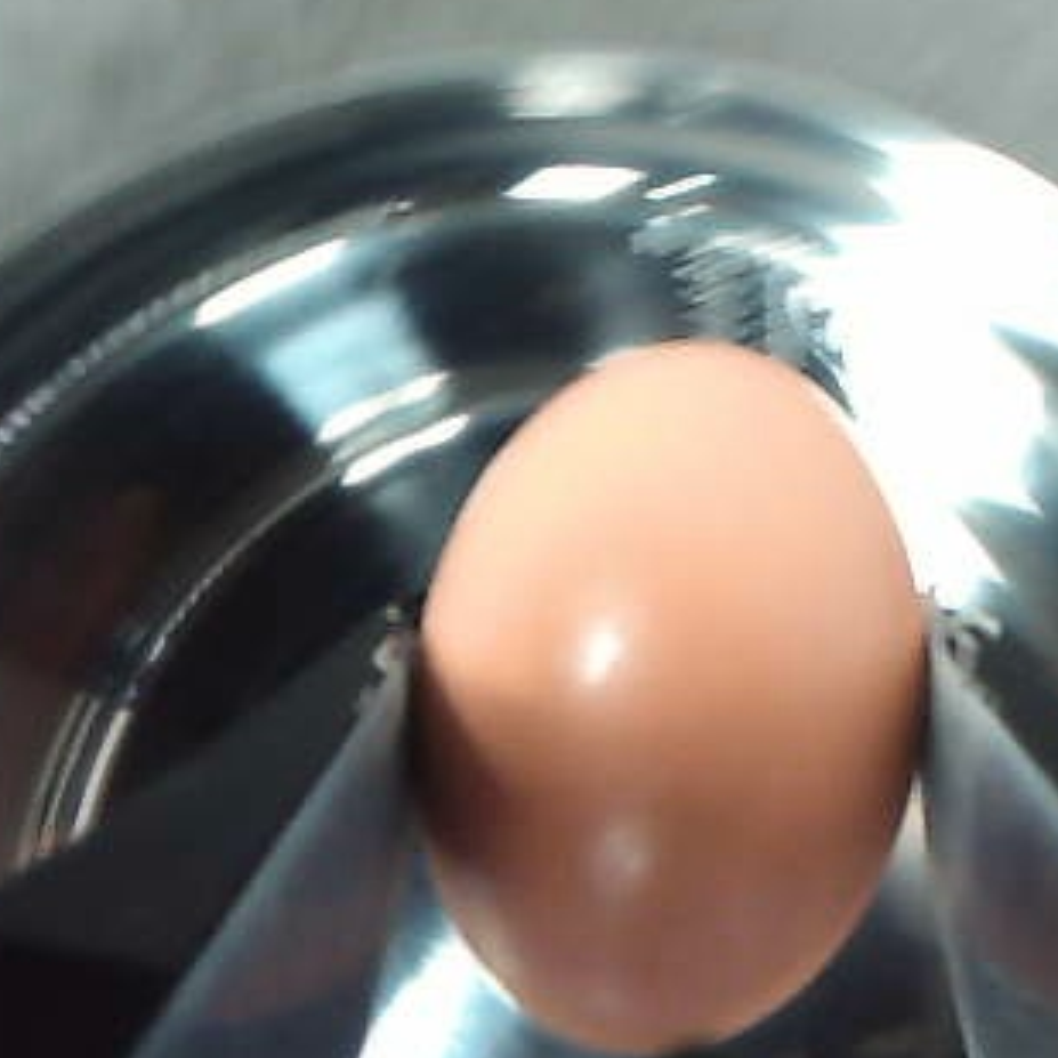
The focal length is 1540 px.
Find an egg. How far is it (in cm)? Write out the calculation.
Location: (672, 652)
Edge pixels: (671, 344), (671, 1049)
Apparent size = 1049 - 344 = 705 px
Actual size ≈ 5.5 cm
Depth = focal length * actual size / apparent size = 1540 * 5.5 / 705 = 12.0 cm
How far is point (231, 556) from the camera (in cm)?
25.4
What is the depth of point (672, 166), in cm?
22.3
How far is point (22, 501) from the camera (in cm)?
23.1
